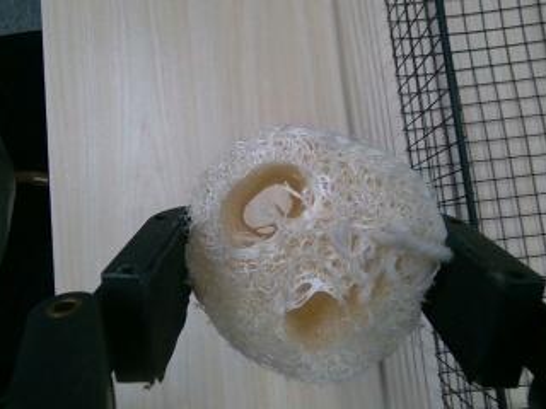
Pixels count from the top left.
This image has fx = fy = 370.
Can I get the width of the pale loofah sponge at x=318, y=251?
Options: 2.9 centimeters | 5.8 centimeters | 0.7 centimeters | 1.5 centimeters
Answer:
5.8 centimeters
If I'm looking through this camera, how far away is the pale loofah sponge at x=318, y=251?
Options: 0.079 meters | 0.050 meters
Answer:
0.079 meters
